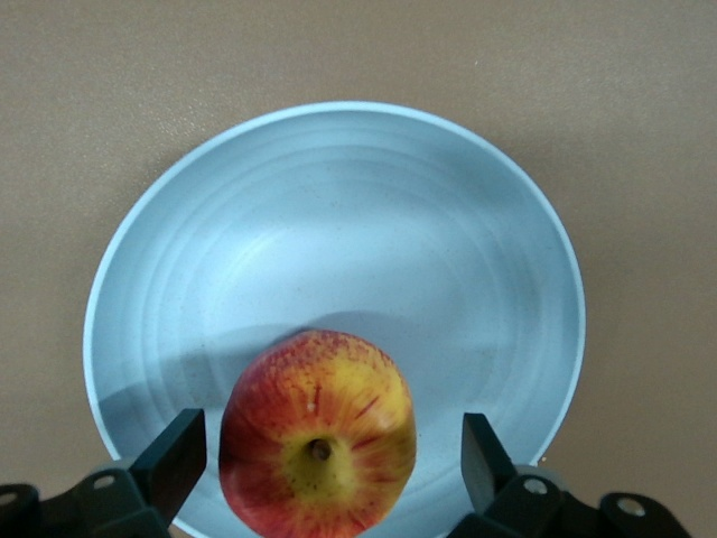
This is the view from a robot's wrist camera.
Q: Looking at the image, how far left or right of the fingertips is the blue plate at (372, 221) (cm)?
A: right by 1.5
Q: From the wrist camera view, how far is the apple from the fingertips (cm)? Leave out the unit.
A: 2.4
Q: Along the gripper's pointing direction, how far is the fingertip plane from the blue plate (cm)? Leave out the unit.
A: 2.6
Q: What is the vertical displacement of the blue plate from the gripper axis in the end effector's frame (cm)?
A: up by 8.2
